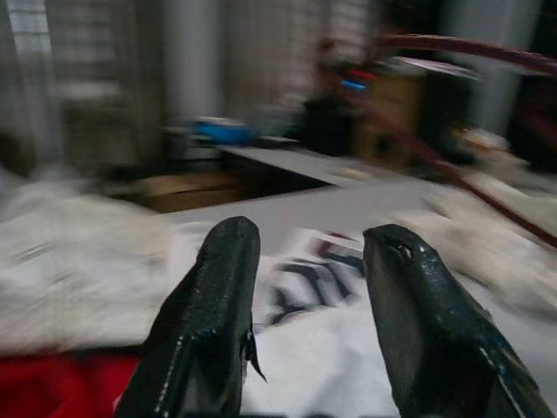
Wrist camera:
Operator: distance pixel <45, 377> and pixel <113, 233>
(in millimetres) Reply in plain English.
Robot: The distance separating pixel <45, 377> and pixel <113, 233> is roughly 135 millimeters.
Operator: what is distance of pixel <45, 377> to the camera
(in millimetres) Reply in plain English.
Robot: Pixel <45, 377> sits 215 millimeters from the camera.
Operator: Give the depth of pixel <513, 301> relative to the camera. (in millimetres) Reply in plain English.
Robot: The range from the camera to pixel <513, 301> is 469 millimeters.
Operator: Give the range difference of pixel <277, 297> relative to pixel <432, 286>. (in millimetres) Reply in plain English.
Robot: Compared with pixel <432, 286>, pixel <277, 297> is farther from the lens by 300 millimeters.
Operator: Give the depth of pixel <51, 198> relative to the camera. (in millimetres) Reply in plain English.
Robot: The image puts pixel <51, 198> at a depth of 352 millimeters.
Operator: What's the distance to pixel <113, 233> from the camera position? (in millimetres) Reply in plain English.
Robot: Along the camera's viewing axis, pixel <113, 233> is 323 millimeters out.
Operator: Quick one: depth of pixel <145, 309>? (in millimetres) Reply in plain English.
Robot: Seen from the camera, pixel <145, 309> lies at a depth of 286 millimeters.
